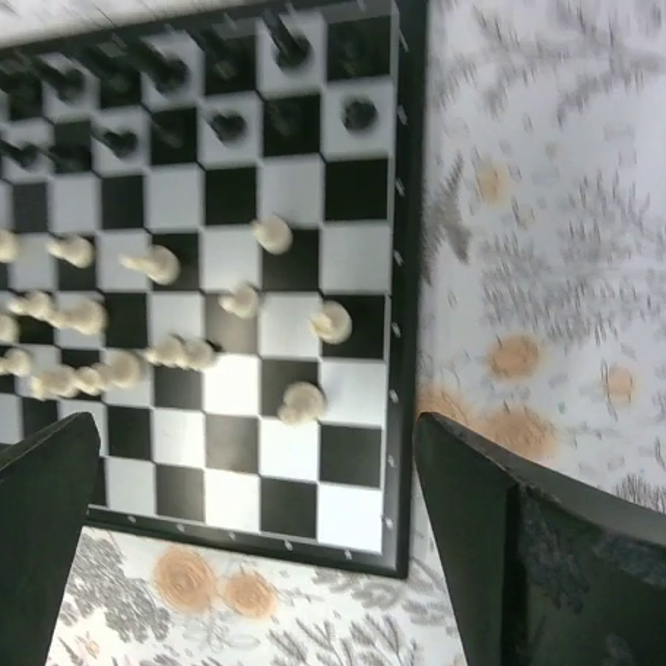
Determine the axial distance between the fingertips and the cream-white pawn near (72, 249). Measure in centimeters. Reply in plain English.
Measured along the approach axis, the fingertips are short of the cream-white pawn near (72, 249) by 16.8 cm.

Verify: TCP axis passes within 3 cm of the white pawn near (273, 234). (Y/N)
N

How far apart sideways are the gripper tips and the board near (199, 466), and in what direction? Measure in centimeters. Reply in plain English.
Laterally, the board near (199, 466) lies away from the gripper tips by 3.0 cm left.

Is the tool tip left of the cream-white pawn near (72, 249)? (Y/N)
N

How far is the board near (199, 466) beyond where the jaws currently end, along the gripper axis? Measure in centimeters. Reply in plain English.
The along-axis distance from the fingertips to the board near (199, 466) works out to 7.4 cm.

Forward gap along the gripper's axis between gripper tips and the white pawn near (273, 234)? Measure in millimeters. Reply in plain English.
Only counting the approach direction, the white pawn near (273, 234) is forward of the fingertip plane by 142 mm.

